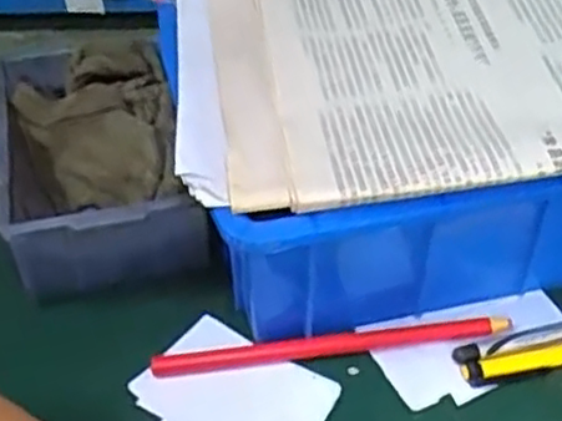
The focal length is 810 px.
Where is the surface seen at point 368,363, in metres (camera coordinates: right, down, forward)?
(0.041, 0.072, 0.379)

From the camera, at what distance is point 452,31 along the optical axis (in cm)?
39.9

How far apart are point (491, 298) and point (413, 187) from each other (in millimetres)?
111

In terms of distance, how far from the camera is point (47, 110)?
0.440 metres

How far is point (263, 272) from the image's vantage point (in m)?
0.365

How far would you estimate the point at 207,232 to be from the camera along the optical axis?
0.407 metres

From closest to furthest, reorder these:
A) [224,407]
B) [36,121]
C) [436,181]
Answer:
[436,181] → [224,407] → [36,121]

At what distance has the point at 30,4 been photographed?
2260 mm

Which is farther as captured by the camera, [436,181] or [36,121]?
[36,121]

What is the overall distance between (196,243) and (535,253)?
166 mm

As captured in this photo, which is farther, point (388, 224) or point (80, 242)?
point (80, 242)

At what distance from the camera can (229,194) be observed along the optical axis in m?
0.325

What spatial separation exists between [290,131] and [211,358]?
110 millimetres

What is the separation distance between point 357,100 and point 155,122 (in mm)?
108

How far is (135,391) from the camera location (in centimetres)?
36.8

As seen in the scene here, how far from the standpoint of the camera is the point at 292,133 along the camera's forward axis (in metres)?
0.351

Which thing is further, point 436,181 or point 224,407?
point 224,407

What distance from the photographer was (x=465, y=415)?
1.176 ft

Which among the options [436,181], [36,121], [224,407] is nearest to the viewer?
[436,181]

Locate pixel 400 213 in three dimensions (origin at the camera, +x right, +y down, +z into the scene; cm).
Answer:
(4.9, 0.1, 32.9)

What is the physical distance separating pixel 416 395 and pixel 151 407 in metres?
0.119

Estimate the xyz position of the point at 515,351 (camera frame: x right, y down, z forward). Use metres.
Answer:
(0.109, 0.066, 0.372)

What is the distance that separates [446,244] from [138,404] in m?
0.153
